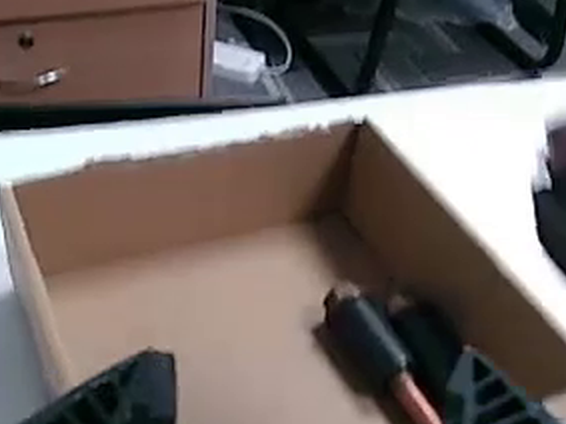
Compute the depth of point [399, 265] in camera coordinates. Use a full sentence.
The z-distance from the camera to point [399, 265] is 35.3 centimetres.

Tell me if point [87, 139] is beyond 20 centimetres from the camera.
Yes.

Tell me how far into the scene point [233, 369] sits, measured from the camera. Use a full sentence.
Seen from the camera, point [233, 369] lies at a depth of 32.0 centimetres.

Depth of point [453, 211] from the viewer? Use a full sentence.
Looking through the camera, point [453, 211] is about 32.0 centimetres away.

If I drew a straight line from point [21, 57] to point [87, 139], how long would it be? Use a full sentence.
A straight line from point [21, 57] to point [87, 139] would be 69.7 centimetres long.

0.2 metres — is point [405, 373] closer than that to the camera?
No.

